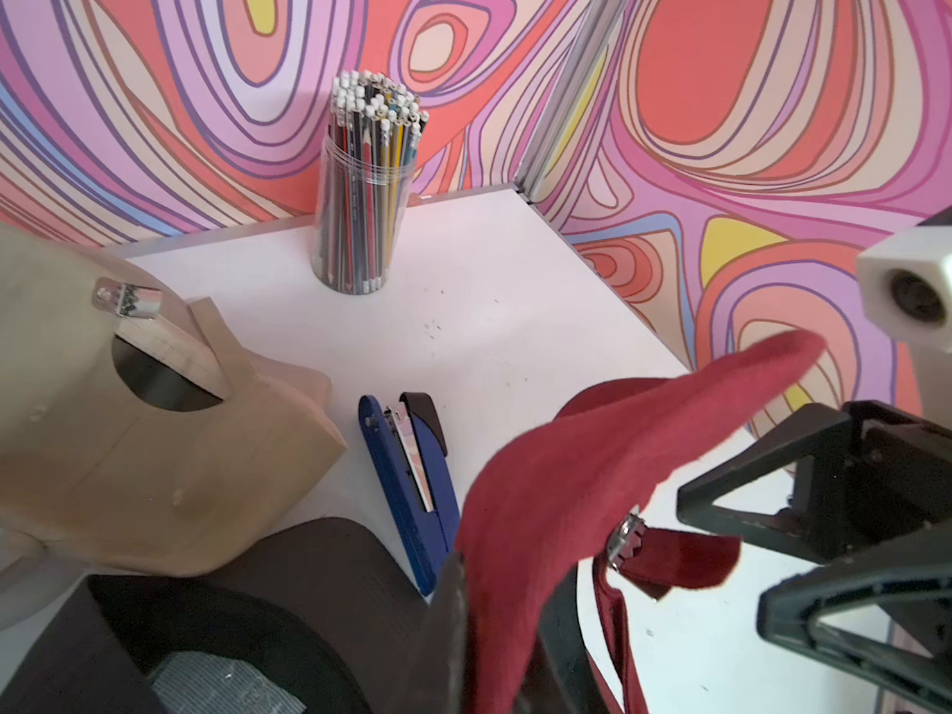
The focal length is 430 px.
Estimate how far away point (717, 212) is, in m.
0.588
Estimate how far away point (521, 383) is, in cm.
48.1
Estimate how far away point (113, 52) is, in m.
0.337
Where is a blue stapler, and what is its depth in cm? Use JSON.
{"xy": [401, 430], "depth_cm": 37.2}
